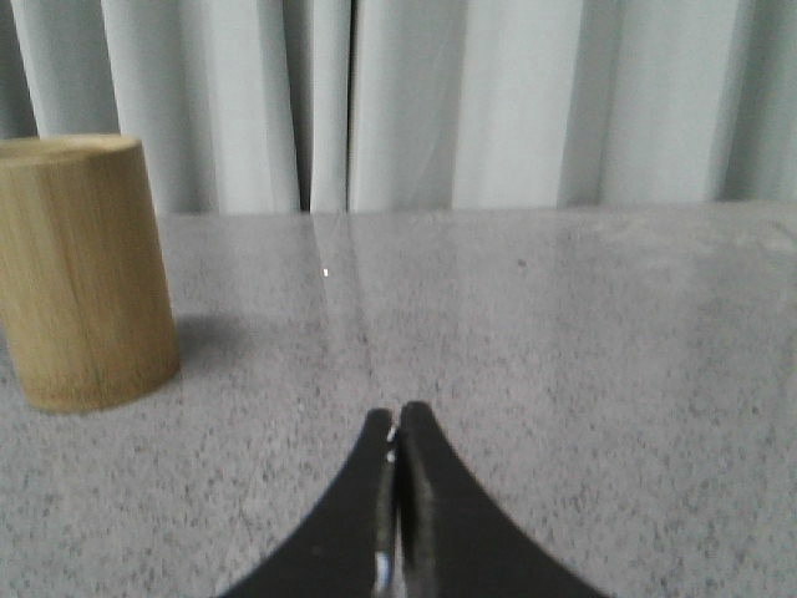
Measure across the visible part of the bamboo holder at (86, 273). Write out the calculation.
Physical size ≈ 14.7 cm
Edge pixels: (64, 136), (98, 409)
Size in the image = √((98 - 64)² + (409 - 136)²) = 275 px
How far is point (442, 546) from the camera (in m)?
0.07
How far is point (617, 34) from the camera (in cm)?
65.3
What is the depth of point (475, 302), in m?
0.43
